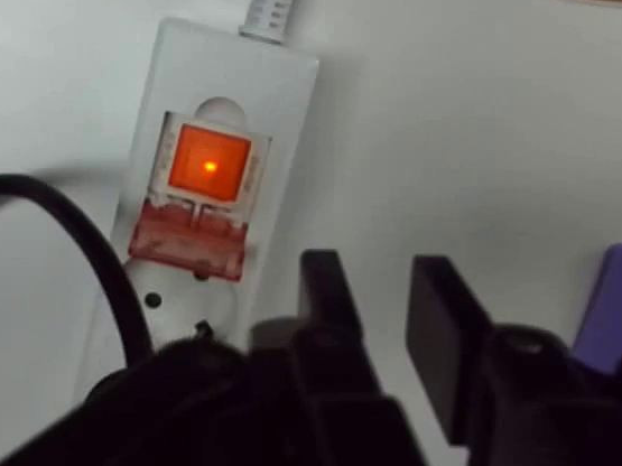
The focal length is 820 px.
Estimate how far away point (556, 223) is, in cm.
29.0
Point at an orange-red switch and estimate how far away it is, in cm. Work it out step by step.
Location: (209, 164)
Edges: (174, 155), (244, 172)
Size in the image = √((244 - 174)² + (172 - 155)²) = 72 px
Real size ≈ 2.3 cm
Depth = focal length × real size / size in the image = 820 × 2.3 / 72 = 26.2 cm
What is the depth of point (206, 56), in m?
0.262
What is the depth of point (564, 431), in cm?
9.8
